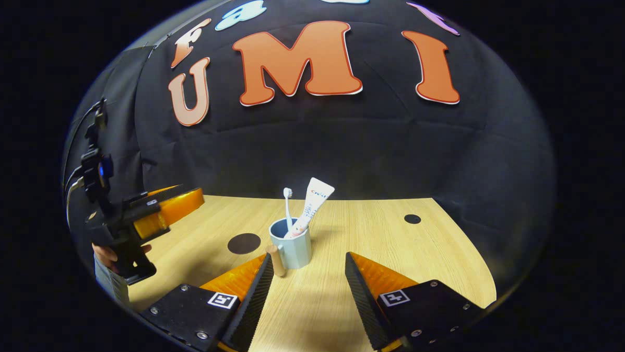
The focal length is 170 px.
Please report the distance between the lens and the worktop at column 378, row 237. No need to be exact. 38 cm
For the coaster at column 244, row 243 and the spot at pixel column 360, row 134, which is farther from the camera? the spot at pixel column 360, row 134
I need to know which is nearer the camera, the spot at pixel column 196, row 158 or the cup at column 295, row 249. the cup at column 295, row 249
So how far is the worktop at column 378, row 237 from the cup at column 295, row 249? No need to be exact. 23 cm
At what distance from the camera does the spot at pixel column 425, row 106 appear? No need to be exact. 36 cm
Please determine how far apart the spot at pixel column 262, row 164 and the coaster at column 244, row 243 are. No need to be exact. 31 cm
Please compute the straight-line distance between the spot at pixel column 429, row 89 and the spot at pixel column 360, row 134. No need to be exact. 29 cm
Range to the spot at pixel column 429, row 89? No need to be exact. 33 cm
